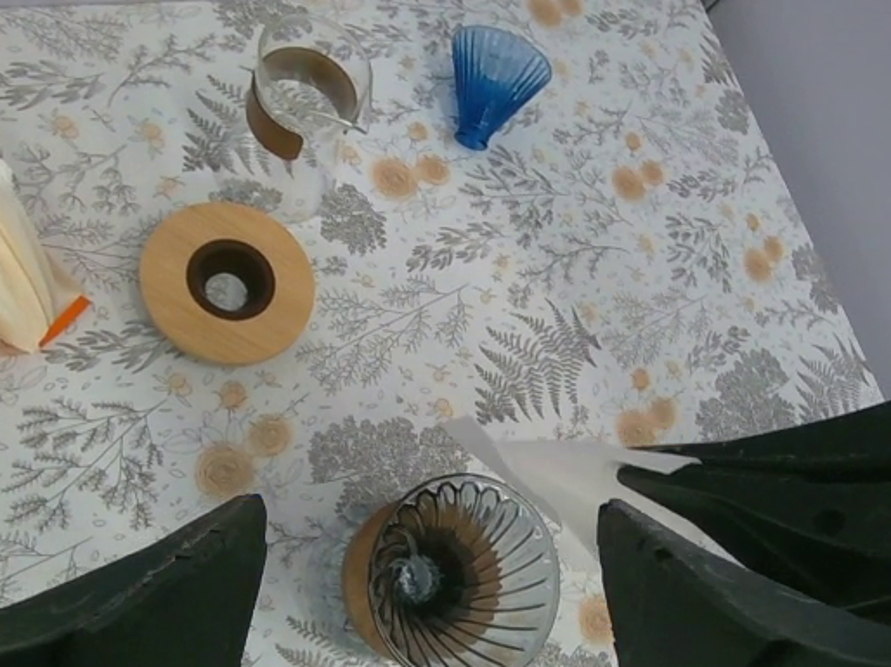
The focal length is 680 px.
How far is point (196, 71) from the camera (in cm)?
52.7
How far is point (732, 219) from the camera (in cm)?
74.9
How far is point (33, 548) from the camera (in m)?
0.414
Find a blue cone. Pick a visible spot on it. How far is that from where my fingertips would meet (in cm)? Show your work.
Where the fingertips would meet: pixel (427, 510), depth ≈ 14.9 cm
Blue cone: pixel (500, 68), depth ≈ 59.0 cm
Ahead = object depth - fingertip depth = 59.0 - 14.9 = 44.1 cm
Right of the fingertips ≈ 5.8 cm
Down from the fingertips ≈ -33.0 cm
Straight-line distance = sqrt(ahead^2 + right^2 + down^2) = sqrt(44.1^2 + 5.8^2 + (-33.0)^2) = 55.4 cm
